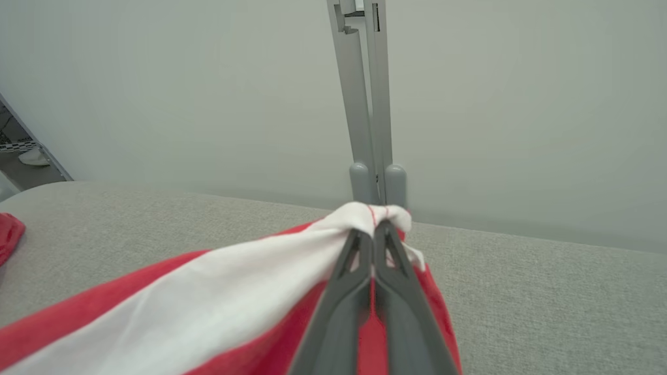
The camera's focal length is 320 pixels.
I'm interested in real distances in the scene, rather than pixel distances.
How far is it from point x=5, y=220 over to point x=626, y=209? 33.8 in
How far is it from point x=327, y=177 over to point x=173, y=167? 16.5 in
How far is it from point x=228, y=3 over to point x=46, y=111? 27.3 in
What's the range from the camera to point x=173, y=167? 33.0 in
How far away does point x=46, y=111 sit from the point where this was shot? 34.7 in
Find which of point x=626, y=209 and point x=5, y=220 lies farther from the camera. point x=626, y=209
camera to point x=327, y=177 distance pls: 26.5 in
